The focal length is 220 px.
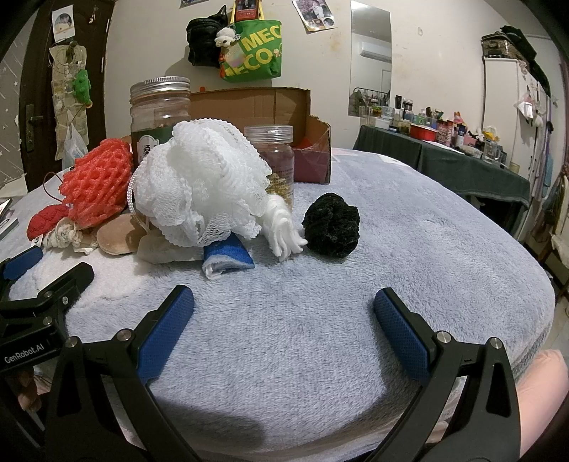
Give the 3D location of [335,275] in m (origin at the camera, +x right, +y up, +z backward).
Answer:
(0.030, -0.028, -0.123)

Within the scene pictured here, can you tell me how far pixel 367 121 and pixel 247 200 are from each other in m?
1.376

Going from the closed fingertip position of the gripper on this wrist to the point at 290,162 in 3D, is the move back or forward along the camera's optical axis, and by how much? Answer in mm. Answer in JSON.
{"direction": "forward", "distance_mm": 43}

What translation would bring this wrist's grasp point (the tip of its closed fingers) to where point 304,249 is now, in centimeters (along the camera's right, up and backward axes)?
(1.3, 2.2, -1.6)

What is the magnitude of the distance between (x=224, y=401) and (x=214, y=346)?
0.086ft

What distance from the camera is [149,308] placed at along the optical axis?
95 mm

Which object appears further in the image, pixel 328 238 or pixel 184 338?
pixel 328 238

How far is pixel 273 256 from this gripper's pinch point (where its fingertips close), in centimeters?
2.1

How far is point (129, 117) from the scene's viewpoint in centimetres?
111.5

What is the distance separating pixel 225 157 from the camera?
0.316 feet

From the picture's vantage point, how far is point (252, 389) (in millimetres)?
66

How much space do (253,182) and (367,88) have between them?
55.98 inches

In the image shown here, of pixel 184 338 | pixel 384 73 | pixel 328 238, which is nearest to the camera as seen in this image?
pixel 184 338

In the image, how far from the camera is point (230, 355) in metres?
0.079

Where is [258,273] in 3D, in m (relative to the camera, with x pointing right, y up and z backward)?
(-0.014, -0.027, -0.124)

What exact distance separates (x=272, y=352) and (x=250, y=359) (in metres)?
0.010

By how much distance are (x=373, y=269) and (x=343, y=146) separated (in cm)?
134.9

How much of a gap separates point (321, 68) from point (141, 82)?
1.300 metres

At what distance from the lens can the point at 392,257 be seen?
0.449ft

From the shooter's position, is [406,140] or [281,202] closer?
[281,202]

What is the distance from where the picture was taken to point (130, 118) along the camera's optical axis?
1119 millimetres

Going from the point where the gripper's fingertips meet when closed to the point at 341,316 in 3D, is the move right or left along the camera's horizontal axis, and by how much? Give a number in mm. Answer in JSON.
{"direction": "right", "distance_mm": 27}

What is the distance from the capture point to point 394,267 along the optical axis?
0.420ft

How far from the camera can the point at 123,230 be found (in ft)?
0.440

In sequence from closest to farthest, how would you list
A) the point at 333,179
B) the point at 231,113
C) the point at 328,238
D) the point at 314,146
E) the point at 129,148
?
the point at 328,238
the point at 129,148
the point at 314,146
the point at 333,179
the point at 231,113

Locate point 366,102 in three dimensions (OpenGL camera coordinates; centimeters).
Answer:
(52.5, 78.5, -115.8)

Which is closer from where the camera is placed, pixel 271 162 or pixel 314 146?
pixel 271 162
